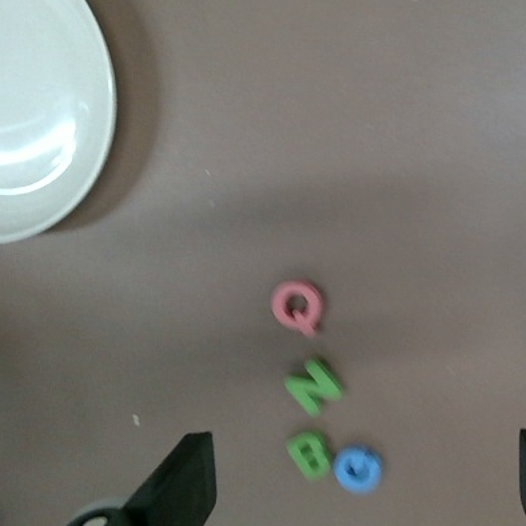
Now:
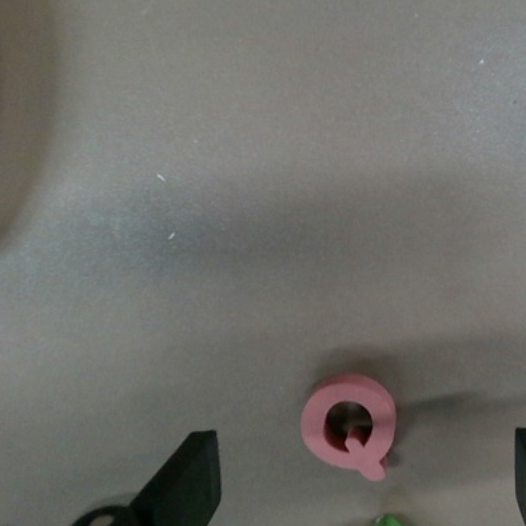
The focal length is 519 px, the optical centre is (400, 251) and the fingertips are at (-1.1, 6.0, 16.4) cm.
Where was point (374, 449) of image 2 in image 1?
[310, 320]
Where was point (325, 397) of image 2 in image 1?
[284, 288]
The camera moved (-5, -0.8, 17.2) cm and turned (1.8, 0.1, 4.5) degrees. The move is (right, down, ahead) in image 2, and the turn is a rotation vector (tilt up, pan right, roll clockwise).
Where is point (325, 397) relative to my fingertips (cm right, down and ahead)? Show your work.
In image 1: (284, 288)
Lens distortion: small
Corrected for the turn = (284, 288) rotated by (-1.8, -0.1, -4.5) degrees = (287, 313)
Disparity in y = 313 - 397 = -84 px
Pixels from centre = 313 - 251 = 62 px
Depth = (focal length · move down - pixels from centre · move ahead) / disparity = (519 · (-0.8) - 62 · 17.2) / (-84) = (-415.2 - 1066.4) / (-84) = -1481.6 / (-84) = 17.6 cm
Right of the camera = (x - centre x) · depth / focal length = (325 - 400) · 17.6 / 519 = -2.5 cm
Down from the camera = (y - centre y) · depth / focal length = (397 - 251) · 17.6 / 519 = 5.0 cm
From the fingertips = (right, down, depth) - fingertips = (-2.5, 5.0, 17.6) - (-1.1, 6.0, 16.4) = (-1.4, -1.0, 1.2) cm
Is that point where the fingertips would close? maybe
